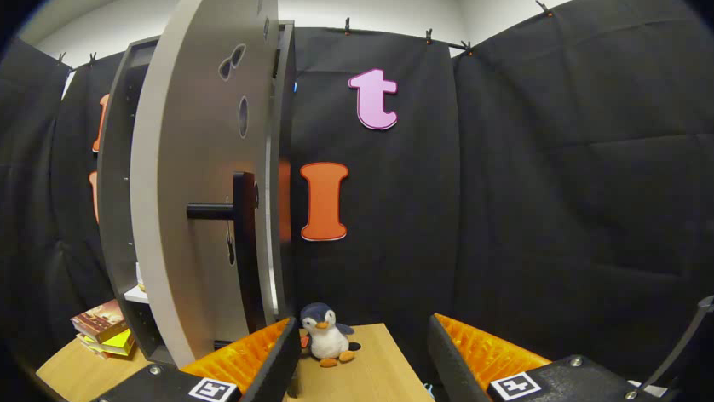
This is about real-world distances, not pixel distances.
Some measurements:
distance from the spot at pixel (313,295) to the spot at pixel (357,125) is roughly 80.3 cm
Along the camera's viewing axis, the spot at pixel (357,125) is 104.9 cm out.
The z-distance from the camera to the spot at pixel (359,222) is 107.1 cm.
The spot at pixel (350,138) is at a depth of 105.0 cm.
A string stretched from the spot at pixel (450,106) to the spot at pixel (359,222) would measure 67.2 cm.
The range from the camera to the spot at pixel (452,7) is 119.0 cm.
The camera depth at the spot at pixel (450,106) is 107.1 cm.
